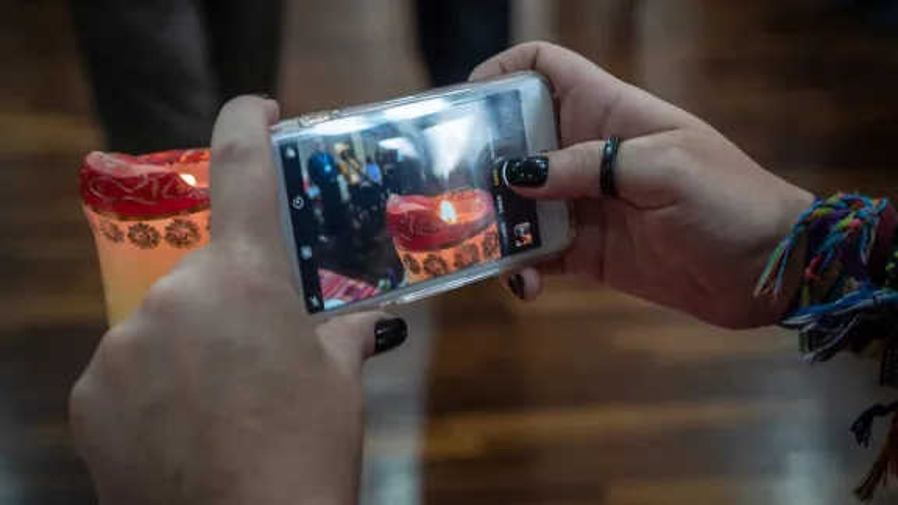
Can I get the width of the lit candle at column 144, row 218? Use millimetres. Number only.
=> 74
